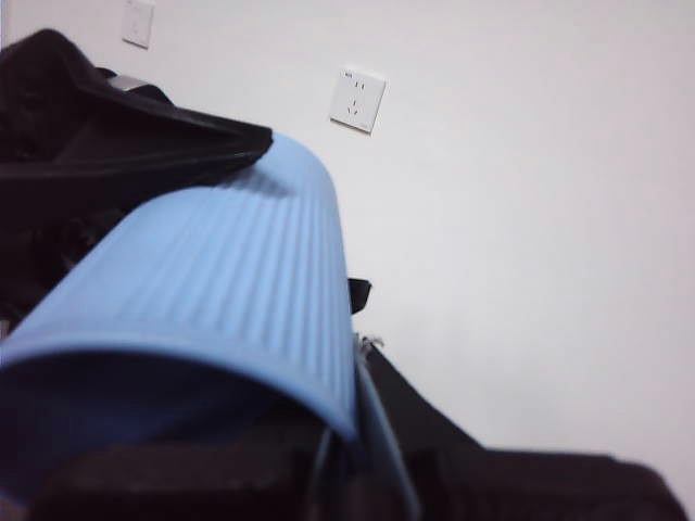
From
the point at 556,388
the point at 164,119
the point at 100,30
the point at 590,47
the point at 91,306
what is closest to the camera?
the point at 91,306

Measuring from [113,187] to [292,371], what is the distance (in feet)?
0.217

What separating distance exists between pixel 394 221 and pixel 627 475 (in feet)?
2.447

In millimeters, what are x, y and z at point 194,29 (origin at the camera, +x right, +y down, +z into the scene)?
(-286, -407, 873)

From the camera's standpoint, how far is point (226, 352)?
0.263 feet

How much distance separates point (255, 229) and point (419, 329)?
69.9 cm

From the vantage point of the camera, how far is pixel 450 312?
77.5cm

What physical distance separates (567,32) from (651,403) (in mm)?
535

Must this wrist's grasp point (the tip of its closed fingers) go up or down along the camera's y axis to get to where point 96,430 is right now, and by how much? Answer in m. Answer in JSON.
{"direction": "down", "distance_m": 0.019}

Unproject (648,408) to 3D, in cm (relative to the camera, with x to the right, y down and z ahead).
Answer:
(41.6, 21.3, 69.9)

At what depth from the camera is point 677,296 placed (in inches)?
26.41

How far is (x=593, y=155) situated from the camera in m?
0.690

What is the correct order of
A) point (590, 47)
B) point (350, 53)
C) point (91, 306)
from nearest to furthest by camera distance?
point (91, 306) → point (590, 47) → point (350, 53)

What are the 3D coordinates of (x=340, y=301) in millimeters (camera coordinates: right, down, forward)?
(-4, 10, 120)

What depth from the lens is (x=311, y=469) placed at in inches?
2.91

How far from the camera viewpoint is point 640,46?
25.68 inches

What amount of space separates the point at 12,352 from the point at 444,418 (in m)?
0.074

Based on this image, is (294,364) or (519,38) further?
(519,38)

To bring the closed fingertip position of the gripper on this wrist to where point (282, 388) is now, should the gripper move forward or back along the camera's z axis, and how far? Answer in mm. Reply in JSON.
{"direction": "back", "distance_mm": 50}

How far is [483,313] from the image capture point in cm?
75.9

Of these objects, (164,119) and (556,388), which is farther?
(556,388)

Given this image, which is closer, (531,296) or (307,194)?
(307,194)

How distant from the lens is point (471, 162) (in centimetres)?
75.1

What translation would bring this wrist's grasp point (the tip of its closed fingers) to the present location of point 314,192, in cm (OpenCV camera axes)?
(-1.3, -4.7, 1.8)

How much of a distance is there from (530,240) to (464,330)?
0.562 feet

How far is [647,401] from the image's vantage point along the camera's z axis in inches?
27.50

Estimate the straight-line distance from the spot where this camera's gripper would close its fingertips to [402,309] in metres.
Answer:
0.672
